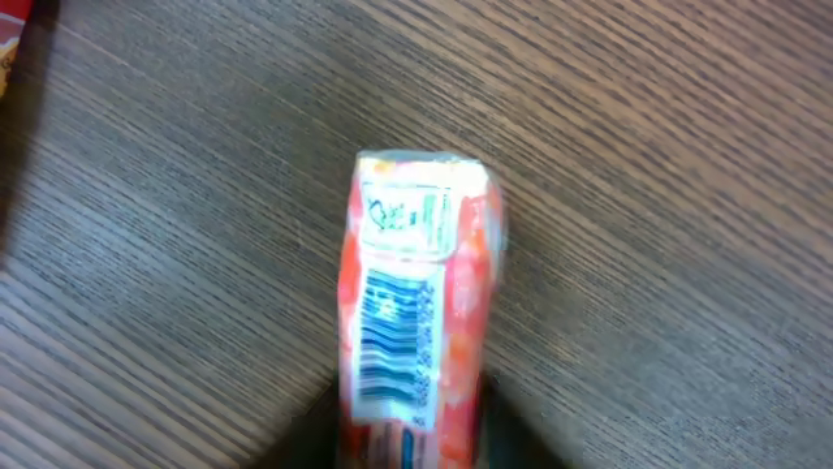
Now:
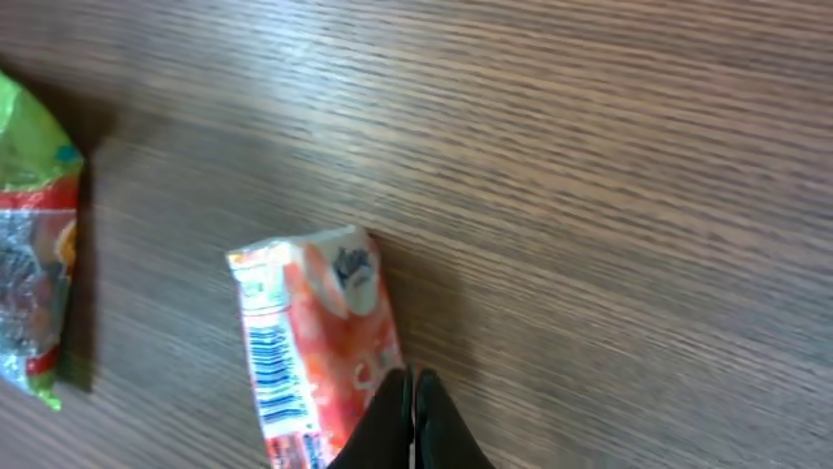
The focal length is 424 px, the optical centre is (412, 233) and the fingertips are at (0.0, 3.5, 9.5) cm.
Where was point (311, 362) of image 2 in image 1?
[455, 344]
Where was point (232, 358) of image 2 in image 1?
[230, 289]
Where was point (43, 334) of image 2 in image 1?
out of view
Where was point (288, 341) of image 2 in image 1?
[434, 307]
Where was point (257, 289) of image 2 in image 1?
[406, 221]
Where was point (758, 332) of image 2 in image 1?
out of view
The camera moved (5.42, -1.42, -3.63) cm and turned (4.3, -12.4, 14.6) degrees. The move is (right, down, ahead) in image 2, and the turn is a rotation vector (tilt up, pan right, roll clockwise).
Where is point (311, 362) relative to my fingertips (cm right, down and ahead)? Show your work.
In image 1: (455, 344)
Lens distortion: small
Without the rotation = (455, 344) rotated by (-4.3, 12.4, -14.6) degrees = (586, 358)
Shift in x = 586 − 311 = 275 px
Pixels from centre = 586 − 412 = 174 px
Depth = (focal length × move right − pixels from centre × move ahead) / shift = (424 × 5.42 − 174 × (-3.63)) / 275 = (2298.08 − (-631.62)) / 275 = 2929.7 / 275 = 10.7 cm
Right of the camera = (x − centre x) × depth / focal length = (311 − 412) × 10.7 / 424 = -2.5 cm
Down from the camera = (y − centre y) × depth / focal length = (362 − 233) × 10.7 / 424 = 3.3 cm
From the fingertips = (right, down, depth) − fingertips = (-2.5, 3.3, 10.7) − (0.0, 3.5, 9.5) = (-2.5, -0.2, 1.2) cm
Is that point where the fingertips would close? maybe
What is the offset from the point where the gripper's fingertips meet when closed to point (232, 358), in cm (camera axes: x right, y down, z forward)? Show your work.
In image 1: (230, 289)
Lens distortion: small
Without the rotation = (230, 289) rotated by (-4.3, 12.4, -14.6) degrees = (351, 348)
Shift in x = 351 − 232 = 119 px
Pixels from centre = 351 − 412 = -61 px
Depth = (focal length × move right − pixels from centre × move ahead) / shift = (424 × 5.42 − (-61) × (-3.63)) / 119 = (2298.08 − 221.43) / 119 = 2076.65 / 119 = 17.5 cm
Right of the camera = (x − centre x) × depth / focal length = (232 − 412) × 17.5 / 424 = -7.4 cm
Down from the camera = (y − centre y) × depth / focal length = (358 − 233) × 17.5 / 424 = 5.2 cm
From the fingertips = (right, down, depth) − fingertips = (-7.4, 5.2, 17.5) − (0.0, 3.5, 9.5) = (-7.4, 1.7, 8.0) cm
Is that point where the fingertips would close? no
